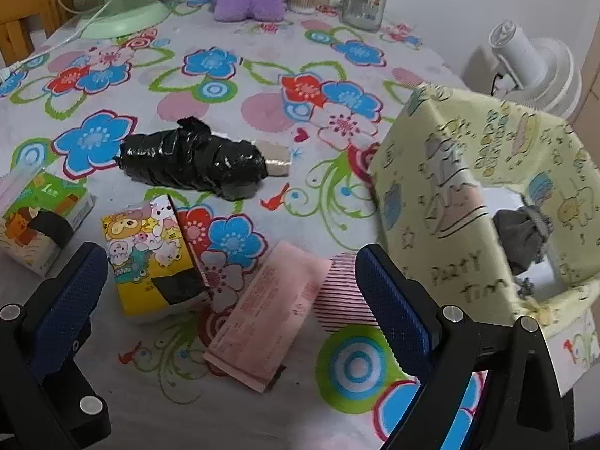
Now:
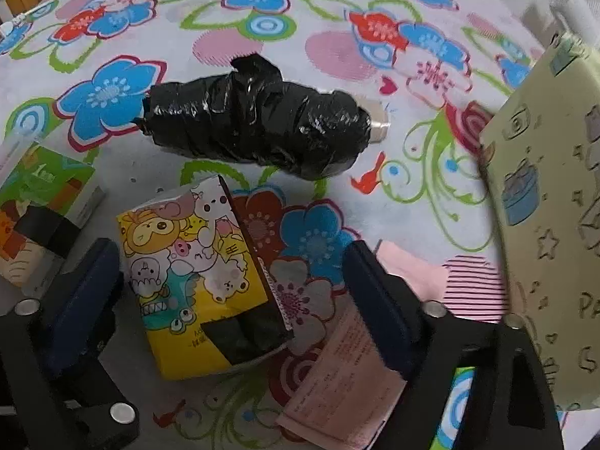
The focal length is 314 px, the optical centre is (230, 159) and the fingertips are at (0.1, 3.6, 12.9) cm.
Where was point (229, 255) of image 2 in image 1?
[170, 239]
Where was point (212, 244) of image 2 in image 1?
[161, 234]
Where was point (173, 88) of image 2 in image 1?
[140, 137]
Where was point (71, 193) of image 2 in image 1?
[70, 203]
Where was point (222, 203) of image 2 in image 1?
[168, 210]
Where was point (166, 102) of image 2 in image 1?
[135, 147]
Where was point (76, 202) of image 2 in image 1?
[73, 209]
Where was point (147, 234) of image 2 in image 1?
[121, 227]
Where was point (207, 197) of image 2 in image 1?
[159, 206]
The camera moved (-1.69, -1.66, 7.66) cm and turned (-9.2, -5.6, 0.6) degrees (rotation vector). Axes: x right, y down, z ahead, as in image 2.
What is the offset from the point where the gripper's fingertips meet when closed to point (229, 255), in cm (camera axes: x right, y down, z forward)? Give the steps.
Match in image 1: (170, 239)
Lens distortion: small
Without the rotation = (170, 239) rotated by (9.2, 5.6, -0.6) degrees = (203, 187)
Disparity in y = 187 - 255 = -68 px
Pixels from centre = 187 - 159 = 28 px
Depth = (focal length * move down - pixels from centre * move ahead) / disparity = (314 * (-1.66) - 28 * 7.66) / (-68) = (-521.24 - 214.48) / (-68) = -735.72 / (-68) = 10.8 cm
Right of the camera = (x - centre x) * depth / focal length = (229 - 230) * 10.8 / 314 = 0.0 cm
Down from the camera = (y - centre y) * depth / focal length = (255 - 159) * 10.8 / 314 = 3.3 cm
Offset = (right, down, depth) - fingertips = (0.0, 3.3, 10.8) - (0.1, 3.6, 12.9) = (-0.1, -0.3, -2.1) cm
Would the fingertips close on that exact spot? yes
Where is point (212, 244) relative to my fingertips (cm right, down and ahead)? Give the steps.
Match in image 1: (161, 234)
Lens distortion: small
Without the rotation = (161, 234) rotated by (9.2, 5.6, -0.6) degrees = (194, 182)
Disparity in y = 182 - 244 = -62 px
Pixels from centre = 182 - 159 = 23 px
Depth = (focal length * move down - pixels from centre * move ahead) / disparity = (314 * (-1.66) - 23 * 7.66) / (-62) = (-521.24 - 176.18) / (-62) = -697.42 / (-62) = 11.2 cm
Right of the camera = (x - centre x) * depth / focal length = (212 - 230) * 11.2 / 314 = -0.6 cm
Down from the camera = (y - centre y) * depth / focal length = (244 - 159) * 11.2 / 314 = 3.0 cm
Offset = (right, down, depth) - fingertips = (-0.6, 3.0, 11.2) - (0.1, 3.6, 12.9) = (-0.7, -0.6, -1.7) cm
Would the fingertips close on that exact spot? yes
